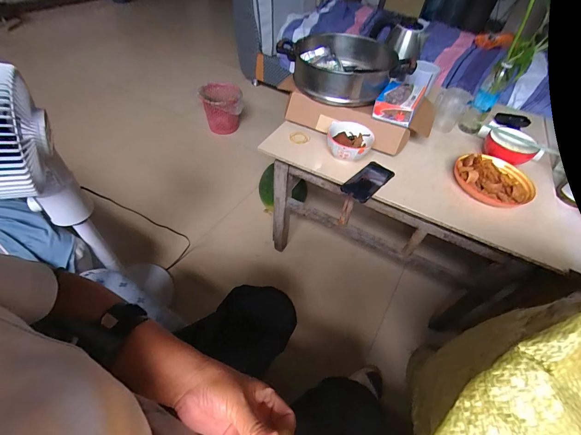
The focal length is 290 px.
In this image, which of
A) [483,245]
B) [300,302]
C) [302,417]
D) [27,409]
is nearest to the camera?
[27,409]

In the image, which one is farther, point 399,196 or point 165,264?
point 165,264

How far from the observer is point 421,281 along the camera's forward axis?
1226 millimetres

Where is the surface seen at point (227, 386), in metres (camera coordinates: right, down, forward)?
(-0.065, 0.174, 0.295)

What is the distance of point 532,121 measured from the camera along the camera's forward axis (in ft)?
3.540

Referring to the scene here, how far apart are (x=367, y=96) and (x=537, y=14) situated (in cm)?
48.6

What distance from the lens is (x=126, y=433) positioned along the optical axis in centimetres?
22.6

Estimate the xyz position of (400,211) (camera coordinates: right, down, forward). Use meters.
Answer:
(0.295, -0.015, 0.765)

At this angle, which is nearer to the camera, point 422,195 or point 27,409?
point 27,409

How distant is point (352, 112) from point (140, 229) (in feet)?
3.108

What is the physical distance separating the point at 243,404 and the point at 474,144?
3.455 feet

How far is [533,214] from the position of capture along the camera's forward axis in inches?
31.75

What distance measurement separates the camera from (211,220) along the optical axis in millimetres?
1437

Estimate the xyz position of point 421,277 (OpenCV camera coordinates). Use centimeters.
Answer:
(55.9, 25.7, 122.4)

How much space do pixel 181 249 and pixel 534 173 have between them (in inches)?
49.68

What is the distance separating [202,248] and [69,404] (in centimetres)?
104.1

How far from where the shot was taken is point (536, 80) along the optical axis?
167.8 centimetres

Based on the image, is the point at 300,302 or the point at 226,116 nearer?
the point at 300,302

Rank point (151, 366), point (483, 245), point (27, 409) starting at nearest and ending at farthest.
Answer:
1. point (27, 409)
2. point (151, 366)
3. point (483, 245)

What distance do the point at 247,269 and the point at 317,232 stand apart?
341 millimetres

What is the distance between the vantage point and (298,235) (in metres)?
1.271

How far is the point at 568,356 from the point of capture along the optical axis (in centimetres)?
15.4

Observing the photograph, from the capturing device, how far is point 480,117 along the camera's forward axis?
3.219 feet
